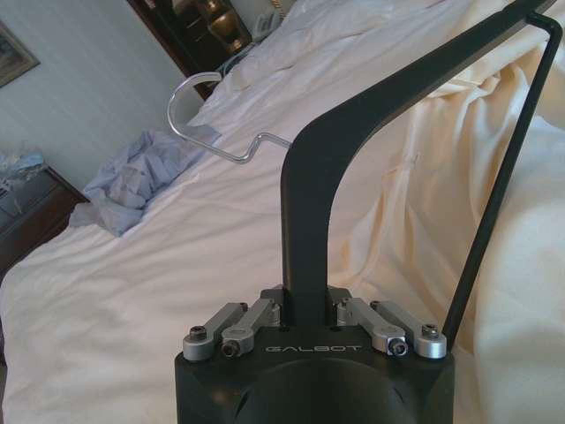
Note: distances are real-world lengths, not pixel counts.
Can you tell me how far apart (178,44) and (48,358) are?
3.240 m

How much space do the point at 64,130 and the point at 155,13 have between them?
127.5 cm

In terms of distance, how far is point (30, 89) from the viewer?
2.614 meters

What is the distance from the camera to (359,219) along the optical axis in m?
0.348

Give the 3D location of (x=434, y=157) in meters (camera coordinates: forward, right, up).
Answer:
(0.336, 0.146, 0.057)

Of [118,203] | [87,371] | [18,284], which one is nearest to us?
[87,371]

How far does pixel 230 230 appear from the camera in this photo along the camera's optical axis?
483 mm

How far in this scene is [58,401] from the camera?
40.3cm

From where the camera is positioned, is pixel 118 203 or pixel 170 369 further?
pixel 118 203

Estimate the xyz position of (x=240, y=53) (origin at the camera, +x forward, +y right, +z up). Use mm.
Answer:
(2203, -274, 1036)

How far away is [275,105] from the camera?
2.820ft

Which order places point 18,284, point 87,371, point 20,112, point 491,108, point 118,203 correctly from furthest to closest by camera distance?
point 20,112 → point 18,284 → point 118,203 → point 87,371 → point 491,108

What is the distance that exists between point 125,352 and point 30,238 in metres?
2.387

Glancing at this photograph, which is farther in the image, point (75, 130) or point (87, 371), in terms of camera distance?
point (75, 130)

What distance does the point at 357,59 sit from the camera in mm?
718

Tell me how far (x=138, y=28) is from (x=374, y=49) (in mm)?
3083

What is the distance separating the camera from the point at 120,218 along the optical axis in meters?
0.774

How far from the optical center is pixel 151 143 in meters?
1.007

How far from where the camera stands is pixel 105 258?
0.731 m

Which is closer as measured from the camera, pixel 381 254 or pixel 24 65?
pixel 381 254

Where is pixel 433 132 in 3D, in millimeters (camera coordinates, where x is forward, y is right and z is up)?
(359, 155, 87)

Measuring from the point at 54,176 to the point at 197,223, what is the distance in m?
2.305

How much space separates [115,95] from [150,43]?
602 millimetres
